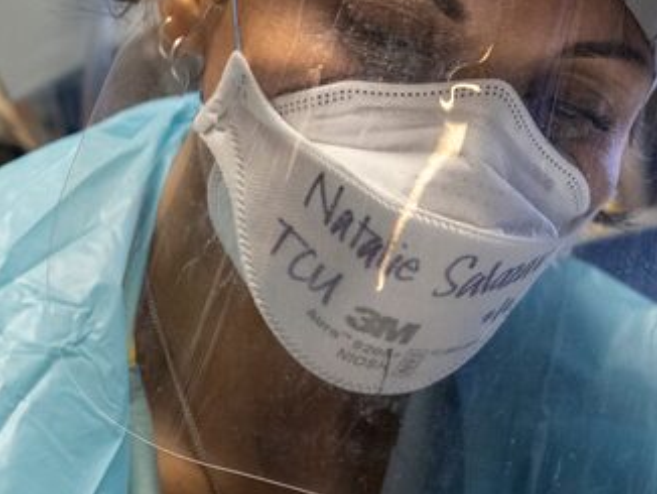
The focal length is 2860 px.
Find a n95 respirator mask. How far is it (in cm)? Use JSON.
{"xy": [385, 218], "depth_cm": 81.2}
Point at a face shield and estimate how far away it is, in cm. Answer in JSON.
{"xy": [454, 152], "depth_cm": 82.3}
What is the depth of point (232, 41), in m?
0.852
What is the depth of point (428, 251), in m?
0.818
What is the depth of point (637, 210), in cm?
90.2
